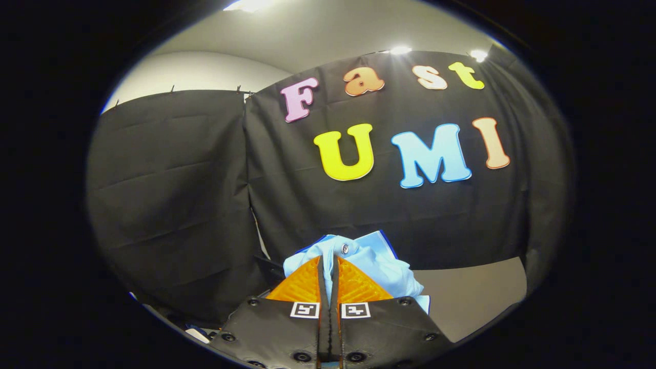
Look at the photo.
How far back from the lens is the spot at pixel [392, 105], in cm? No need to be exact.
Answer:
70
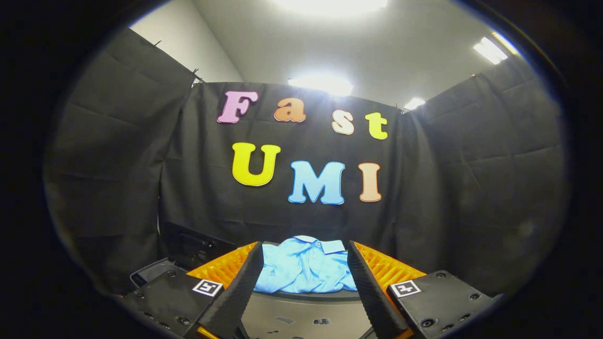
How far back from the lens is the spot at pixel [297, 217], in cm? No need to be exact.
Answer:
103
